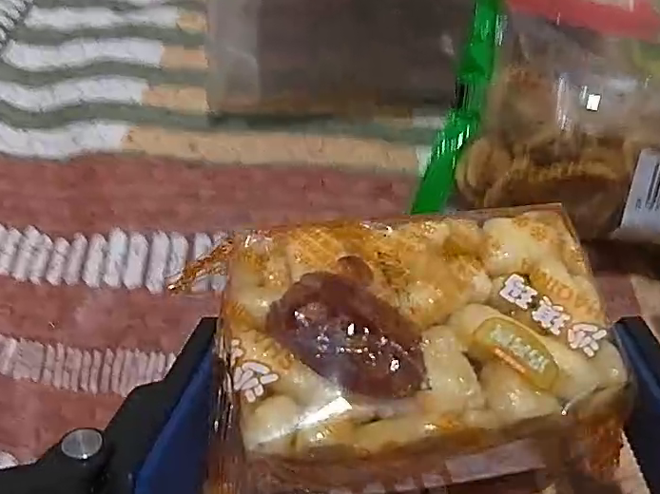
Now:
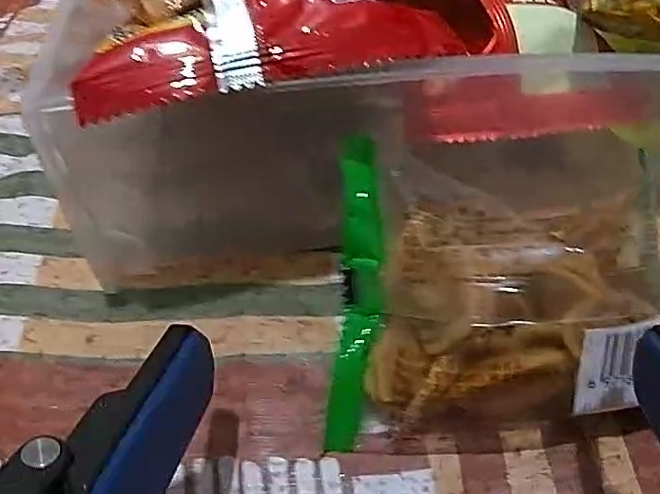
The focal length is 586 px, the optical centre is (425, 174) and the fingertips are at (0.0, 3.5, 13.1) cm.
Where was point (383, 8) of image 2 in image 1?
out of view
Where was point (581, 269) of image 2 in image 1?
[634, 108]
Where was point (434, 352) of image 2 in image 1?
[519, 151]
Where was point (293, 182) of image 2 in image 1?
[394, 36]
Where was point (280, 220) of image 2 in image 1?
[378, 63]
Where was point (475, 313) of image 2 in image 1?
[559, 123]
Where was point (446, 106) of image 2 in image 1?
out of view
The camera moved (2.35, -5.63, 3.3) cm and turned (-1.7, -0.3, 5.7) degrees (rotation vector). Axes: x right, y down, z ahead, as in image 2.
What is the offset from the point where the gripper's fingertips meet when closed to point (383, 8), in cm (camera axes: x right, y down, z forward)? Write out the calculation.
Same point in image 1: out of view, so can't triangulate
Estimated depth ~ 13.4 cm
Right of the camera = (x - centre x) * depth / focal length = (383 - 425) * 13.4 / 586 = -1.0 cm
Down from the camera = (y - centre y) * depth / focal length = (8 - 174) * 13.4 / 586 = -3.8 cm
Offset = (right, down, depth) - fingertips = (-1.0, -3.8, 13.4) - (0.0, 3.5, 13.1) = (-1.0, -7.3, 0.3) cm
Between the fingers? no
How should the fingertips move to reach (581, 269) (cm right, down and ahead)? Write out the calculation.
Same point in image 1: (634, 108)
Lens distortion: small
Without the rotation = (634, 108) rotated by (1.7, 0.3, -5.7) degrees = (630, 69)
Disparity in y = 69 - 269 = -200 px
Pixels from centre = 69 - 174 = -105 px
Depth = (focal length * move down - pixels from centre * move ahead) / disparity = (586 * (-5.63) - (-105) * 3.3) / (-200) = (-3299.18 - (-346.5)) / (-200) = -2952.68 / (-200) = 14.8 cm
Right of the camera ~ 4.1 cm
Down from the camera ~ 2.5 cm
Offset = (right, down, depth) - fingertips = (4.1, 2.5, 14.8) - (0.0, 3.5, 13.1) = (4.1, -1.0, 1.7) cm
Between the fingers? no
